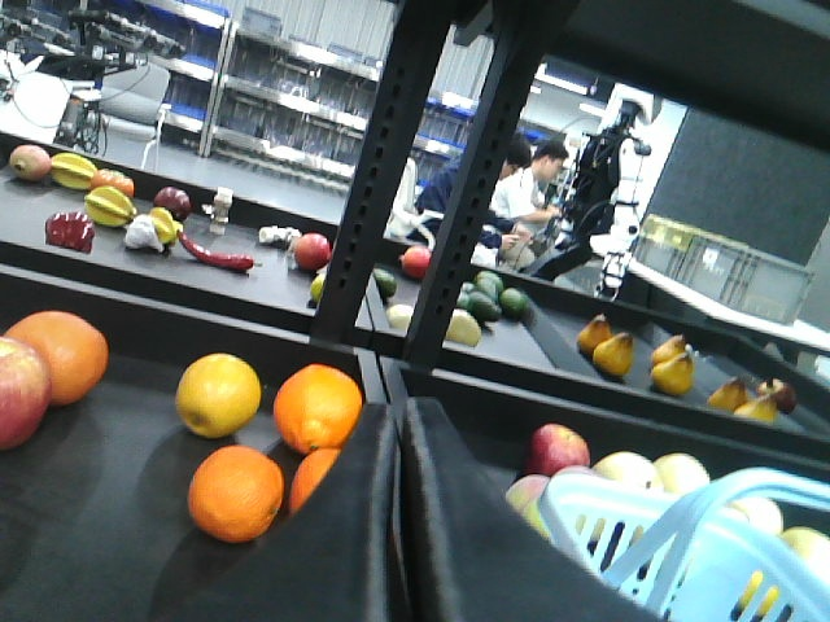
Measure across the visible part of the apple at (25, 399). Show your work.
True size ≈ 8.1 cm
Edges: (25, 345), (25, 441)
Size in pixels = 441 - 345 = 96 px
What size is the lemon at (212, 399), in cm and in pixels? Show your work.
True size ≈ 8.4 cm
Edges: (187, 425), (248, 364)
Size in pixels = √((248 - 187)² + (425 - 364)²) = 86 px
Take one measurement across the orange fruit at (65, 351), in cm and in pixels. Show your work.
True size ≈ 8.9 cm
Edges: (39, 312), (90, 389)
Size in pixels = √((90 - 39)² + (389 - 312)²) = 92 px
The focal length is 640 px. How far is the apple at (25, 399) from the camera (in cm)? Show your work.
Distance = focal length × true size / size in pixels = 640 × 8.1 / 96 = 54.0 cm
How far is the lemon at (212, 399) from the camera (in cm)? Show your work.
Distance = focal length × true size / size in pixels = 640 × 8.4 / 86 = 62.5 cm
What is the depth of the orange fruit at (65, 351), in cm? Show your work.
Distance = focal length × true size / size in pixels = 640 × 8.9 / 92 = 61.9 cm
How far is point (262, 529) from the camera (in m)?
0.521
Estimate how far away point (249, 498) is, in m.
0.506
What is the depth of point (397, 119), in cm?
77.3
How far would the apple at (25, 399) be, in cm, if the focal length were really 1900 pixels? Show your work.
Distance = focal length × true size / size in pixels = 1900 × 8.1 / 96 = 160.3 cm
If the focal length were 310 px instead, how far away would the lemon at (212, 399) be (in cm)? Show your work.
Distance = focal length × true size / size in pixels = 310 × 8.4 / 86 = 30.3 cm
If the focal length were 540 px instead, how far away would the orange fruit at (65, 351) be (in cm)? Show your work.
Distance = focal length × true size / size in pixels = 540 × 8.9 / 92 = 52.2 cm
